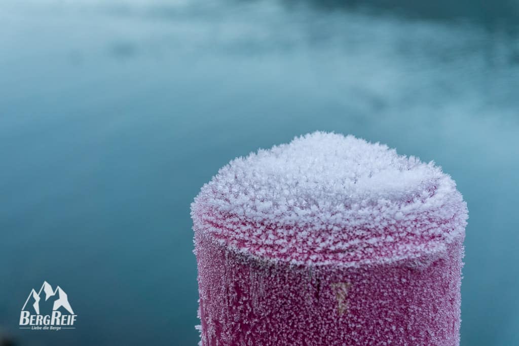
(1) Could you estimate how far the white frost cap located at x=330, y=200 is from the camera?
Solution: 26 centimeters from the camera.
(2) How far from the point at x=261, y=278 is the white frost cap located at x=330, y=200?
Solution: I'd say 4 centimeters.
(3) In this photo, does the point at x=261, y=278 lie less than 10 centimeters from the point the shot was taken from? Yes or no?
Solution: no
